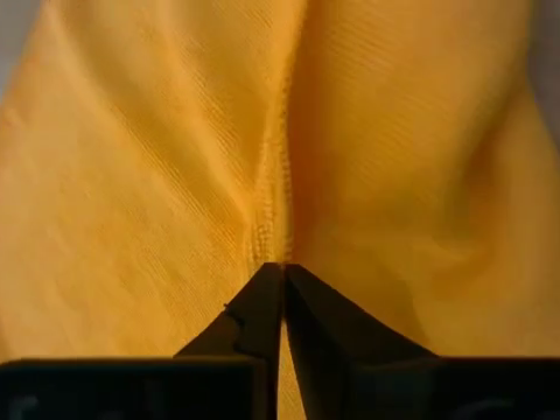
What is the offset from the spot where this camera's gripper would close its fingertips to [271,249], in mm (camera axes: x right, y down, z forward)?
(-4, -7, 15)

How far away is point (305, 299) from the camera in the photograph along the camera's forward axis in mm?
81

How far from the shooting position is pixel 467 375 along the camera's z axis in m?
0.036

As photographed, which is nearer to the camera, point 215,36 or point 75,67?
point 215,36

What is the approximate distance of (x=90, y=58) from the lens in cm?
17.5

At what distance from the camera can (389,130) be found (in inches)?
4.51

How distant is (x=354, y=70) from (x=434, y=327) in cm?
8.0

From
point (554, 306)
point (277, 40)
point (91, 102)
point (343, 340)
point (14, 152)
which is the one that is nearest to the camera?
point (343, 340)

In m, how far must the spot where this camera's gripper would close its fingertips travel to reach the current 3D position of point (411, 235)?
0.040

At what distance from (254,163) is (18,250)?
0.173 metres

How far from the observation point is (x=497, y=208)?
106mm

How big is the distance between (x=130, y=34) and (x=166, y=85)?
3.5 cm

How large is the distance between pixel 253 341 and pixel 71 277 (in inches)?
6.54

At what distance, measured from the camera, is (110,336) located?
0.581 feet

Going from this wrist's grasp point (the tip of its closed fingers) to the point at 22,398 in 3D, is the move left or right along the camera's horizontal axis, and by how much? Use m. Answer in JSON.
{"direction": "left", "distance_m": 0.025}

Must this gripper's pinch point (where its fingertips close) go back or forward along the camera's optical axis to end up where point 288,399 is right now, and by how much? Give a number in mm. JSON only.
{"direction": "forward", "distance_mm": 22}

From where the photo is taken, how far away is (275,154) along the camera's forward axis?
4.96 inches

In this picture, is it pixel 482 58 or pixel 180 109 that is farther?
pixel 180 109

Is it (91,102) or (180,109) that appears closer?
(180,109)

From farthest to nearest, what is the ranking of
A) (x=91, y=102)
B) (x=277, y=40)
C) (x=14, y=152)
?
(x=14, y=152) > (x=91, y=102) > (x=277, y=40)

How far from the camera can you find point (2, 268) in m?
0.222

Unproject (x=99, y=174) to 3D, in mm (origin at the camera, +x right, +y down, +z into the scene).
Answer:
(-88, -17, 177)

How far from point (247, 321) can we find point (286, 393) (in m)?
0.077

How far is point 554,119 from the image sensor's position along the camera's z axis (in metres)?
0.102

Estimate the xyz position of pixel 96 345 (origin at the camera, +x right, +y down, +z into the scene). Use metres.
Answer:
(-0.093, 0.069, 0.182)

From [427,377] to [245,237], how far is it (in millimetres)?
104

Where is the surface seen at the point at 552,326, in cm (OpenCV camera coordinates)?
(6.9, 3.0, 10.1)
